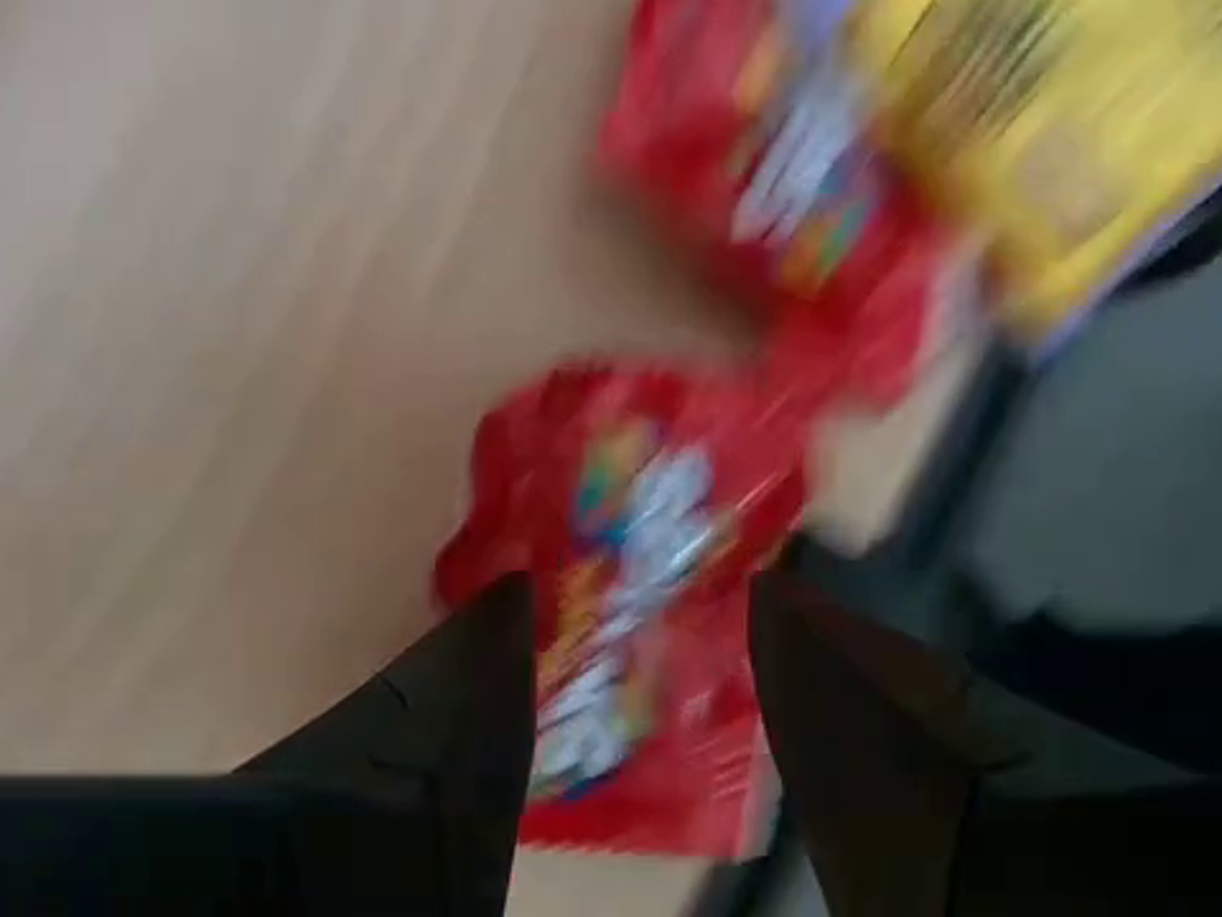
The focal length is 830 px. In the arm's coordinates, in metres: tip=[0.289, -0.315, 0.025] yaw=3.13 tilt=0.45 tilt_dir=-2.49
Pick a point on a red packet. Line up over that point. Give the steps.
Red packet: at (619, 574)
Spot straight below the gripper: (607, 593)
Error right in the image ≈ 0.002 m
Error up in the image ≈ 0.003 m
Image right, in the arm's axes = (cos(yaw), sin(yaw)) = (cos(3.13), sin(3.13)) = (-1.000, 0.012)
Image up, in the arm's axes = (-sin(yaw), cos(yaw)) = (-0.012, -1.000)
Move = error right × image right + error up × image up = 0.002 × (-1.000, 0.012) + 0.003 × (-0.012, -1.000) = (-0.002, -0.003) m
Target = tip + move = (0.289, -0.315) + (-0.002, -0.003) = (0.287, -0.318) m
Length of the move = √((-0.002)² + (-0.003)²) = 0.004 m
Lined up before moving (within 0.02 m)? 0.004 < 0.02, so yes
